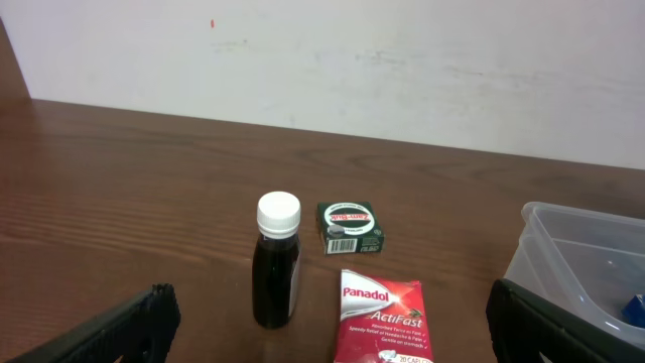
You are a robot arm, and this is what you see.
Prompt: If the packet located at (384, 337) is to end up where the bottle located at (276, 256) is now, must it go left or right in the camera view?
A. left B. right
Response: A. left

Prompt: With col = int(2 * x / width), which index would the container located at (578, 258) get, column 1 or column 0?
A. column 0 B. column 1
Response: B. column 1

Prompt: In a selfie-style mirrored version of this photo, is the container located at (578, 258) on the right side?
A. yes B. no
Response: B. no

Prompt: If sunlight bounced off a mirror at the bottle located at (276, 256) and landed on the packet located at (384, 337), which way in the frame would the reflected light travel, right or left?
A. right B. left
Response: A. right

